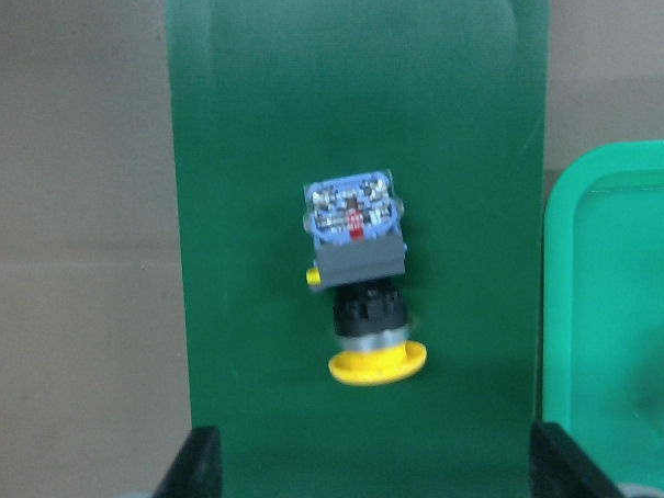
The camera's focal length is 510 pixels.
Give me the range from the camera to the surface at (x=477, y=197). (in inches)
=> Somewhere near 7.9 inches.
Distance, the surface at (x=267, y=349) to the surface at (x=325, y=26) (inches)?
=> It's about 5.2 inches.
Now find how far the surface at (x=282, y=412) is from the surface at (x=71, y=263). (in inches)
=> roughly 6.1 inches
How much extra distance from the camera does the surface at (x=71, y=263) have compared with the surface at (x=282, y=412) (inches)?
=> Looks like 2.7 inches.
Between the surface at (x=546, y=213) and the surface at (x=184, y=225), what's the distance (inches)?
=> It's about 6.6 inches.
